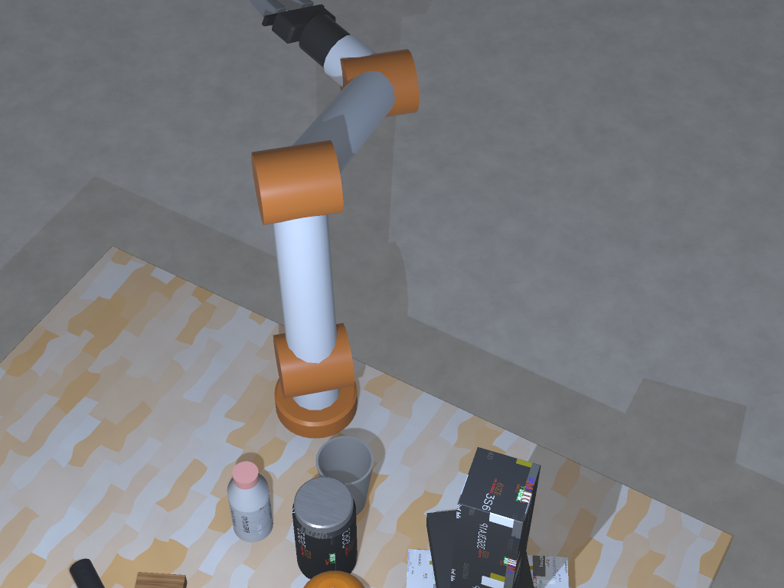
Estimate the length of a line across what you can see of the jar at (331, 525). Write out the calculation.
True span ≈ 6.9 cm
Edge pixels: (294, 530), (356, 523)
Span in pixels = sqrt((356 - 294)^2 + (530 - 523)^2) = 62 px
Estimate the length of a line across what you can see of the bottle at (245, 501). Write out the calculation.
True span ≈ 4.8 cm
Edge pixels: (228, 504), (269, 499)
Span in pixels = sqrt((269 - 228)^2 + (504 - 499)^2) = 41 px
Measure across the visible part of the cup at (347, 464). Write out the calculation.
True span ≈ 7.5 cm
Edge pixels: (326, 442), (368, 487)
Span in pixels = sqrt((368 - 326)^2 + (487 - 442)^2) = 62 px
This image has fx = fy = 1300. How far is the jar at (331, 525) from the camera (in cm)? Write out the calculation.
Depth = focal length * true span / span in pixels = 1300 * 6.9 / 62 = 144.7 cm
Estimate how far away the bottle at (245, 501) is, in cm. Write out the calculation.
Depth = focal length * true span / span in pixels = 1300 * 4.8 / 41 = 152.2 cm
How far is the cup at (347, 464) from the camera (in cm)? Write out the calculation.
Depth = focal length * true span / span in pixels = 1300 * 7.5 / 62 = 157.3 cm
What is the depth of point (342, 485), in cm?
146.4
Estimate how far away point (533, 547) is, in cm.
156.5
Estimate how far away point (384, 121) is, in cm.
296.5
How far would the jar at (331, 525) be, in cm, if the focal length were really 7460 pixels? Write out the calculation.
Depth = focal length * true span / span in pixels = 7460 * 6.9 / 62 = 830.2 cm
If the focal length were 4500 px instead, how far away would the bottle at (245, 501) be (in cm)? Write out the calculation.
Depth = focal length * true span / span in pixels = 4500 * 4.8 / 41 = 526.8 cm
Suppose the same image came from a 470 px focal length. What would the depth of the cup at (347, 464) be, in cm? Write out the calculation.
Depth = focal length * true span / span in pixels = 470 * 7.5 / 62 = 56.9 cm
